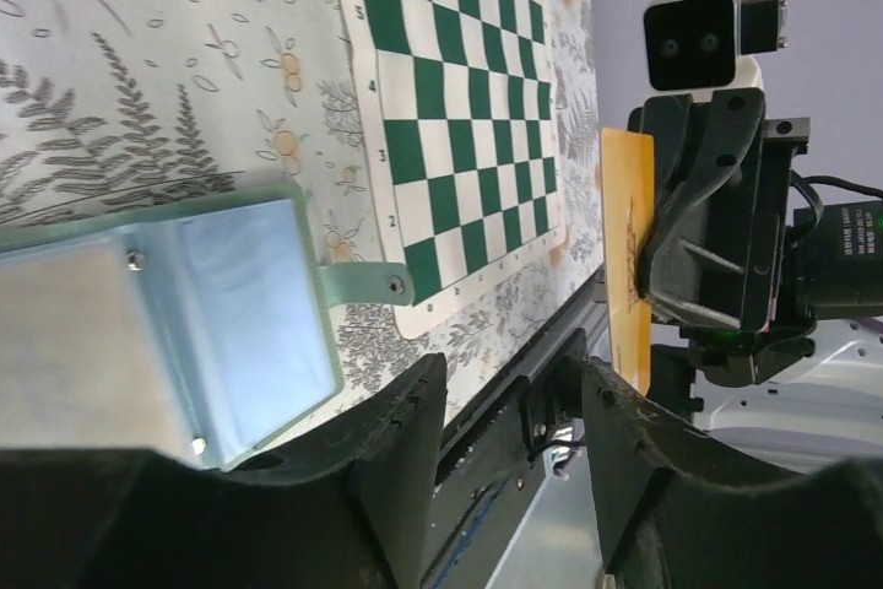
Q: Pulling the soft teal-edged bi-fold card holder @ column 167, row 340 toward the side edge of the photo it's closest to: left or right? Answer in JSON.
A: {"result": "left"}
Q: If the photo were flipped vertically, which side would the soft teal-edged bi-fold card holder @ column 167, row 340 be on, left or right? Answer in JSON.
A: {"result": "left"}
